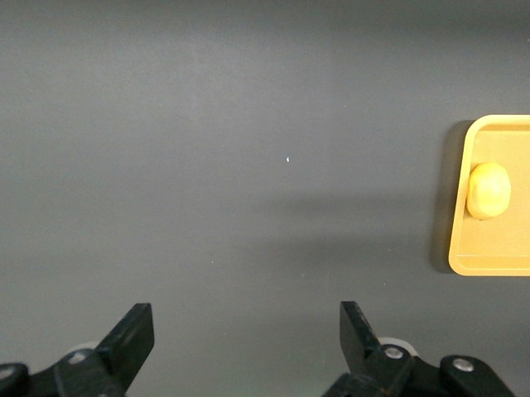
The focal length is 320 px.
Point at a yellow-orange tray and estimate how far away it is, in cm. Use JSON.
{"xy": [464, 178], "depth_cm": 50.0}
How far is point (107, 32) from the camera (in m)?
0.474
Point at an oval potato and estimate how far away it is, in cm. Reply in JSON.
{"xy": [487, 189], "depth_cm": 48.2}
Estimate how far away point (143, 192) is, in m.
0.530
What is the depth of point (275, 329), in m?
0.589
